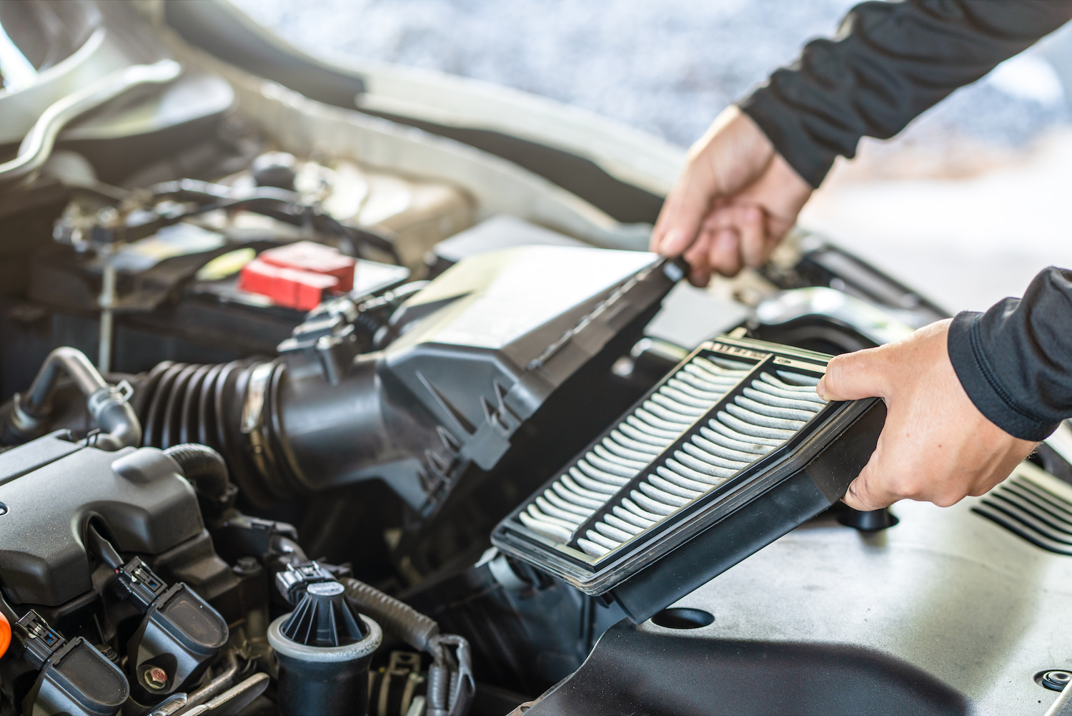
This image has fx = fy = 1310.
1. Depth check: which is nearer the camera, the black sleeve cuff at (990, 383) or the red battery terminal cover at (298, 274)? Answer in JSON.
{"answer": "black sleeve cuff"}
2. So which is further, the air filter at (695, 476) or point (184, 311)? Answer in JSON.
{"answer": "point (184, 311)"}
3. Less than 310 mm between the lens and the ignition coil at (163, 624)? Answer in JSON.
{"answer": false}
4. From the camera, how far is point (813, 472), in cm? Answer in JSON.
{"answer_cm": 67.4}
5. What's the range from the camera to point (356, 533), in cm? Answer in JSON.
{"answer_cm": 99.8}
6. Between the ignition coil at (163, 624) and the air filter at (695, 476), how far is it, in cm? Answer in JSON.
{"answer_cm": 29.5}
